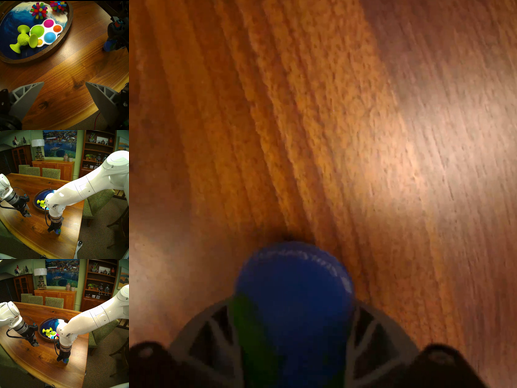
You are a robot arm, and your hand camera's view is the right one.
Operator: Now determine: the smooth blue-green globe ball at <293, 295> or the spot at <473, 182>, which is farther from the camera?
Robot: spot at <473, 182>
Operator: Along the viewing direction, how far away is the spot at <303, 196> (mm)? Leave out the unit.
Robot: 120
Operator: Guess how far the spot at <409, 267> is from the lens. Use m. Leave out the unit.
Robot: 0.125
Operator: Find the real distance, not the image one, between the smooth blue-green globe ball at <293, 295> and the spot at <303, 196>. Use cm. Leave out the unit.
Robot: 4.2
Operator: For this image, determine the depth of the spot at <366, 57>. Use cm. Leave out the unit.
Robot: 11.1
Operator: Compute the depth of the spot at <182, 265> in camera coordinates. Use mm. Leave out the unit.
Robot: 125
